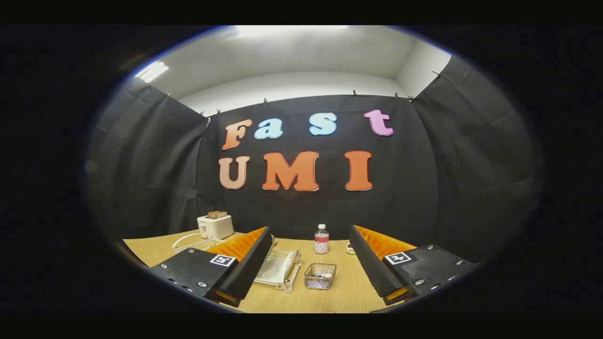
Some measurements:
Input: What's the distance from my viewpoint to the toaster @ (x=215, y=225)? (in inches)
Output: 25.1 inches
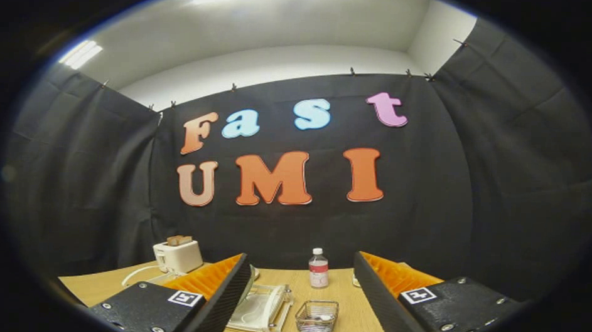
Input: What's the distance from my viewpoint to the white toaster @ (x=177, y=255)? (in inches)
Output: 23.7 inches
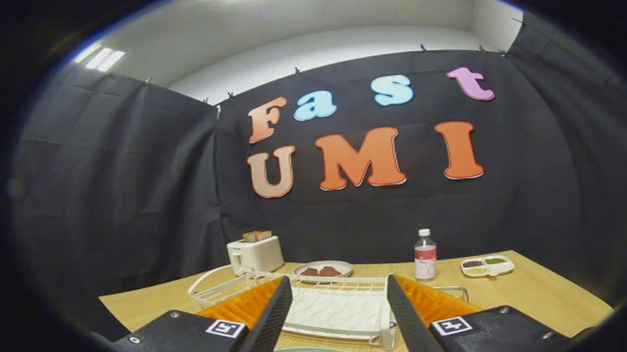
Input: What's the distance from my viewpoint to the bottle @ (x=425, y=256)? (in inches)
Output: 20.1 inches
